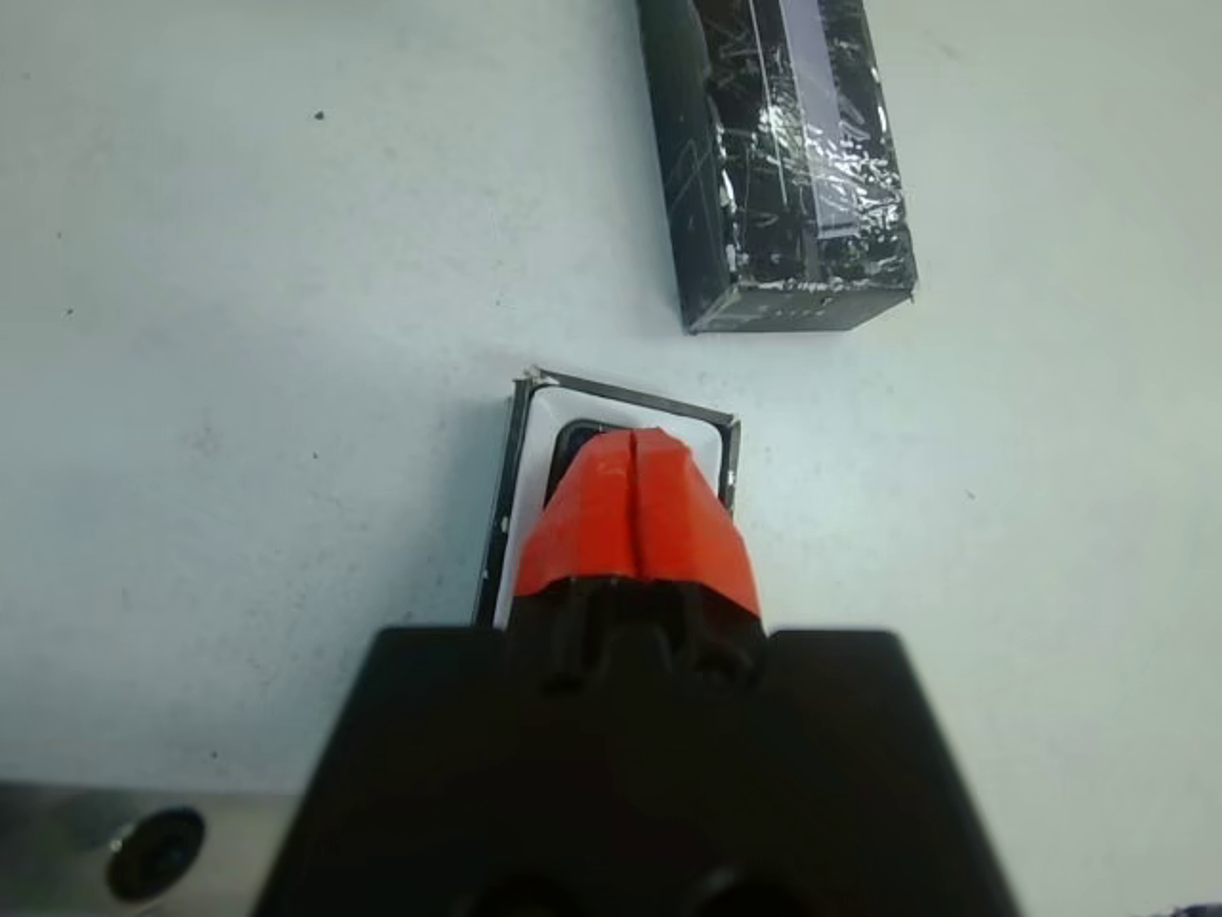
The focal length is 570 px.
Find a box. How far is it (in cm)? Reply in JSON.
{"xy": [791, 239], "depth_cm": 13.1}
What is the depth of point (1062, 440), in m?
0.19
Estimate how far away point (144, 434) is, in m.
0.11
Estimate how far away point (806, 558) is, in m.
0.15
